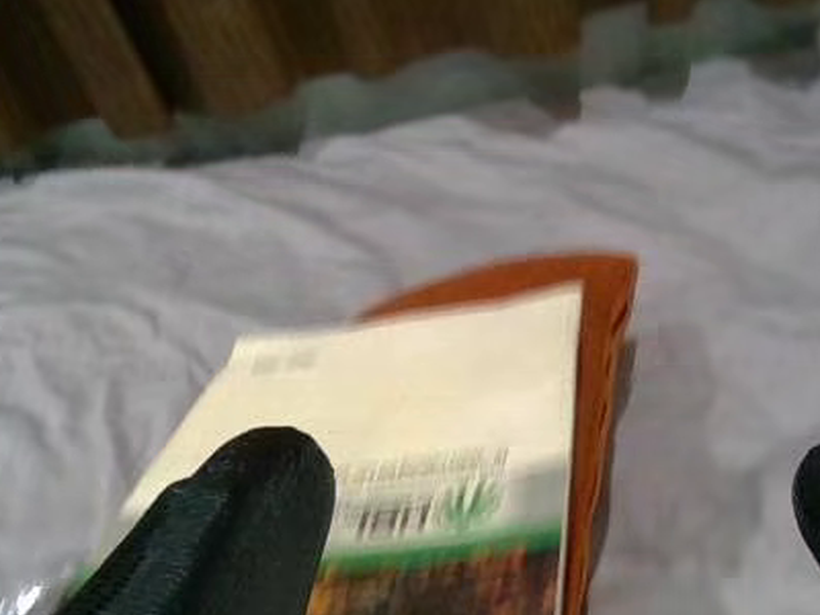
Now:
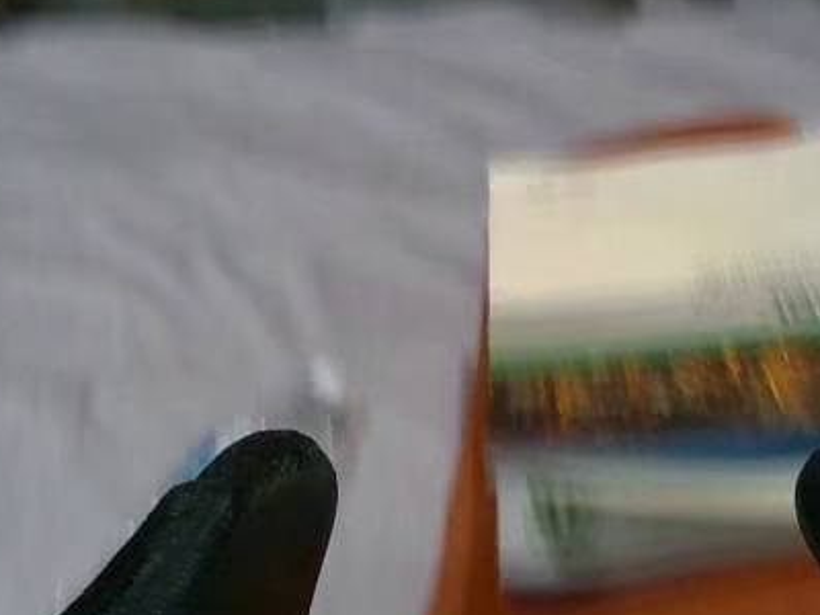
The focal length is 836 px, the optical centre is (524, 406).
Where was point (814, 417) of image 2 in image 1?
out of view
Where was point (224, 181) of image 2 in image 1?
[148, 319]
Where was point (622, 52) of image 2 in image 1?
[552, 161]
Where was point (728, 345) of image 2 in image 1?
hidden
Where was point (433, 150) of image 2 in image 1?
[341, 278]
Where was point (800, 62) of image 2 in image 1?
[726, 160]
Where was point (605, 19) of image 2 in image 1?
[549, 126]
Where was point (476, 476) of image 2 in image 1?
out of view
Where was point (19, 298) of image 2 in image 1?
out of view
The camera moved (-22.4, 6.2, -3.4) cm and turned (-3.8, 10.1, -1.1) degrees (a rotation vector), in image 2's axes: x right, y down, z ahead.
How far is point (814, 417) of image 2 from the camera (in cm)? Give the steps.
In image 1: out of view, so can't triangulate
Depth ≈ 28.8 cm
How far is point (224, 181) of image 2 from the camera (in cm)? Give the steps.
In image 1: (148, 319)
Lens distortion: small
Without the rotation = (148, 319) rotated by (3.8, -10.1, 1.1) degrees = (-49, 241)
Disparity in x = -49 − 224 = -273 px
Pixels from centre = -49 − 524 = -573 px
Depth = (focal length × move right − pixels from centre × move ahead) ÷ disparity = (836 × (-22.4) − (-573) × (-3.4)) ÷ (-273) = (-18726.4 − 1948.2) ÷ (-273) = -20674.6 ÷ (-273) = 75.7 cm
